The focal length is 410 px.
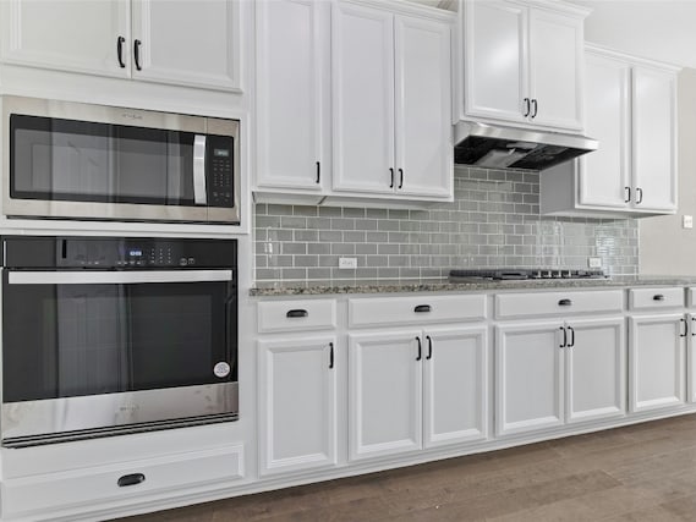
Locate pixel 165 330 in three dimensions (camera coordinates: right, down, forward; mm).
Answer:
(-753, 289, 1732)

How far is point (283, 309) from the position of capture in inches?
73.6

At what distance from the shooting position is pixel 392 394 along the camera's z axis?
2.01 m

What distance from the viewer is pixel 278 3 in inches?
83.0

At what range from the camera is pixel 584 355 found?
7.86 ft

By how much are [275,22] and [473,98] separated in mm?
1167

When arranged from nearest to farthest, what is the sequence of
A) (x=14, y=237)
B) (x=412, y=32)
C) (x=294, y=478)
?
(x=14, y=237), (x=294, y=478), (x=412, y=32)

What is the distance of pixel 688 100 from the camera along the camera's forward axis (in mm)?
3749

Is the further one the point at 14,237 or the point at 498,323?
the point at 498,323

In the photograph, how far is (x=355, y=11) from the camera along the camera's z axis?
2229 mm

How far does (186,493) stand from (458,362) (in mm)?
1378

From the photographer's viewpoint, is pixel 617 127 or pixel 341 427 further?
pixel 617 127

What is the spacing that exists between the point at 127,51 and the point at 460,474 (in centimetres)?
243

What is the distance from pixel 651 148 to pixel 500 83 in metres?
1.42

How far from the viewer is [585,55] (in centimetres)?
278

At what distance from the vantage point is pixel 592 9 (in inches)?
107

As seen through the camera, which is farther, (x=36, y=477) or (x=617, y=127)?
(x=617, y=127)

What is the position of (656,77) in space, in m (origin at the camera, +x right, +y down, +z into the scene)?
(2.26, -1.34, 2.96)

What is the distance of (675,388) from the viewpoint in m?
2.65

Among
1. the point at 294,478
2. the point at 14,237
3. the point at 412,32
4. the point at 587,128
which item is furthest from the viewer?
the point at 587,128

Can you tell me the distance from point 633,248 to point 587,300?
148 centimetres

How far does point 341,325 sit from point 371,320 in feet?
0.48

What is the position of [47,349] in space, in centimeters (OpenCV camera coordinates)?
(-114, 33, 160)
